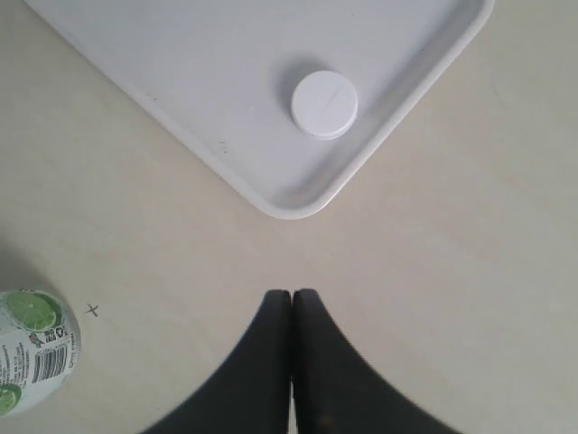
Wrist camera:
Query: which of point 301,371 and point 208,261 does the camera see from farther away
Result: The farther one is point 208,261.
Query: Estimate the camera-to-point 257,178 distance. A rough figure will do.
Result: It's 28 cm away.
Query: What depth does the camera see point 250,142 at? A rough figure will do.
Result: Somewhere near 28 cm.
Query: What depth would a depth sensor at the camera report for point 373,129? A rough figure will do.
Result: Roughly 27 cm.
